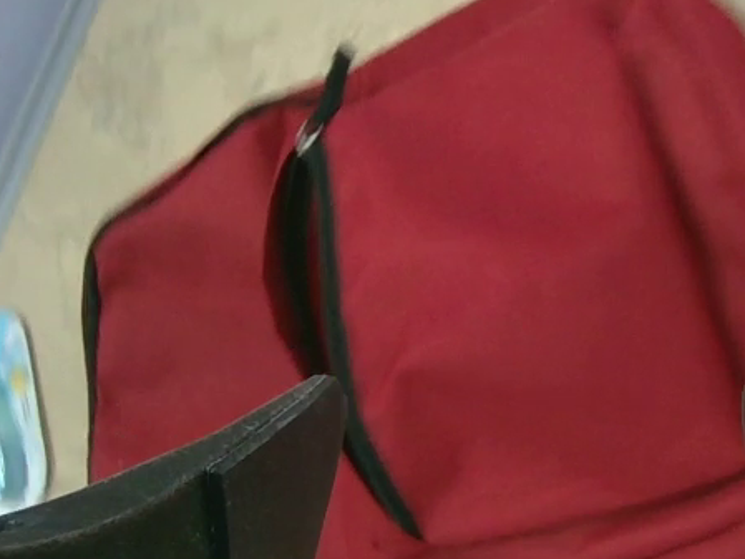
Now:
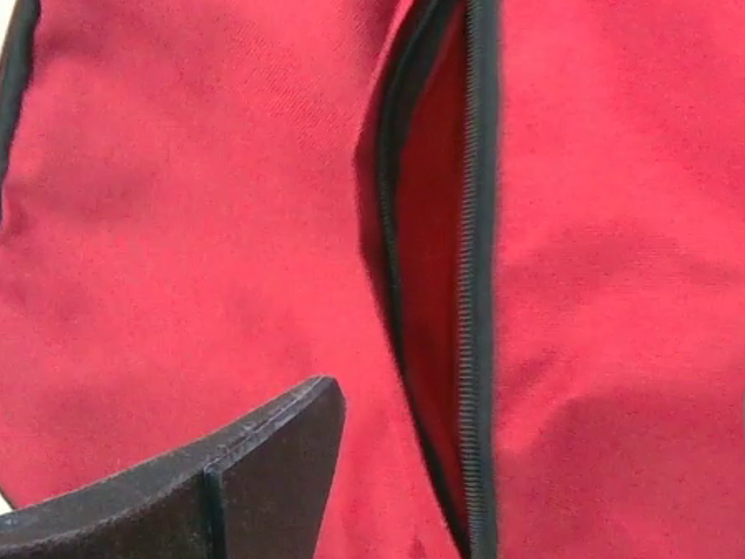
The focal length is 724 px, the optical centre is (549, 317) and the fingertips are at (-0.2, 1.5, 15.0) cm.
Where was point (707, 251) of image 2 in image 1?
[469, 254]
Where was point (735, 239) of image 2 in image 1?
[485, 242]
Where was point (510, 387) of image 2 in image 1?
[365, 379]
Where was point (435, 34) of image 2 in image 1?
[301, 199]
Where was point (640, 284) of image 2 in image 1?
[427, 286]
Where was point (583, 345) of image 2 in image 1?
[403, 337]
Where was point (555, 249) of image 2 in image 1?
[375, 285]
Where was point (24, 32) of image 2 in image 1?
[91, 282]
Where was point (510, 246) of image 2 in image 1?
[349, 292]
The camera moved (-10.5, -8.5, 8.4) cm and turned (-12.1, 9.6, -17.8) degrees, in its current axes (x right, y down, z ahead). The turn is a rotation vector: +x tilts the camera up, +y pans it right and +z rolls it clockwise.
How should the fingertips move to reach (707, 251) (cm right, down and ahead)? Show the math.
In image 1: (469, 254)
Lens distortion: small
With the camera's turn undone = (469, 254) rotated by (12.1, -9.6, 17.8) degrees = (388, 49)
Parallax in x = 388 - 707 = -319 px
Pixels from centre = 388 - 549 = -161 px
Depth = (focal length × move right - pixels from centre × move ahead) / parallax = (724 × (-10.5) - (-161) × 8.4) / (-319) = (-7602 - (-1352.4)) / (-319) = -6249.6 / (-319) = 19.6 cm
Right of the camera = (x - centre x) × depth / focal length = (707 - 549) × 19.6 / 724 = 4.3 cm
Down from the camera = (y - centre y) × depth / focal length = (251 - 317) × 19.6 / 724 = -1.8 cm
From the fingertips = (right, down, depth) - fingertips = (4.3, -1.8, 19.6) - (-0.2, 1.5, 15.0) = (4.5, -3.3, 4.6) cm
Between the fingers? no
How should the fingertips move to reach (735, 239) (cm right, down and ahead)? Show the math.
In image 1: (485, 242)
Lens distortion: small
With the camera's turn undone = (485, 242) rotated by (12.1, -9.6, 17.8) degrees = (408, 42)
Parallax in x = 408 - 735 = -327 px
Pixels from centre = 408 - 549 = -141 px
Depth = (focal length × move right - pixels from centre × move ahead) / parallax = (724 × (-10.5) - (-141) × 8.4) / (-327) = (-7602 - (-1184.4)) / (-327) = -6417.6 / (-327) = 19.6 cm
Right of the camera = (x - centre x) × depth / focal length = (735 - 549) × 19.6 / 724 = 5.0 cm
Down from the camera = (y - centre y) × depth / focal length = (239 - 317) × 19.6 / 724 = -2.1 cm
From the fingertips = (right, down, depth) - fingertips = (5.0, -2.1, 19.6) - (-0.2, 1.5, 15.0) = (5.2, -3.6, 4.6) cm
Between the fingers? no
